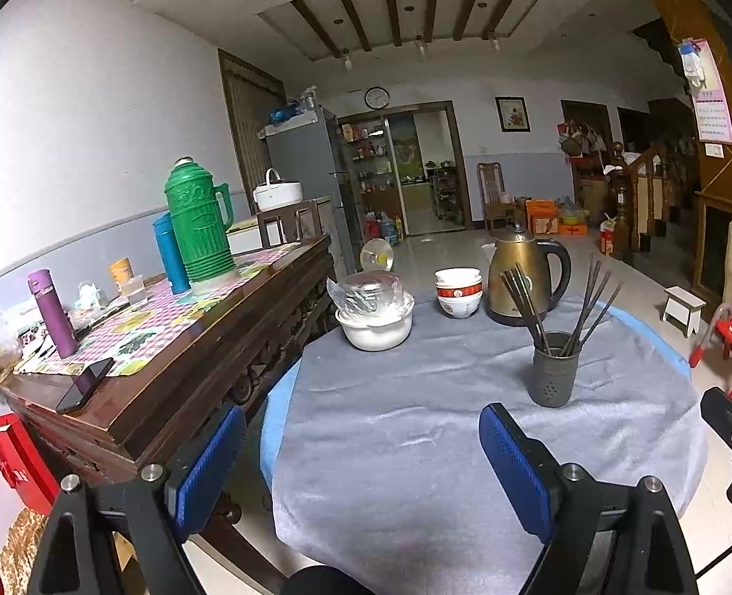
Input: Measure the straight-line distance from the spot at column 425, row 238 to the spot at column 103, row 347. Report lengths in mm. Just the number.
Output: 4309
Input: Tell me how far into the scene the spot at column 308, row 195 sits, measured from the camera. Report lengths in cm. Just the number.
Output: 296.1
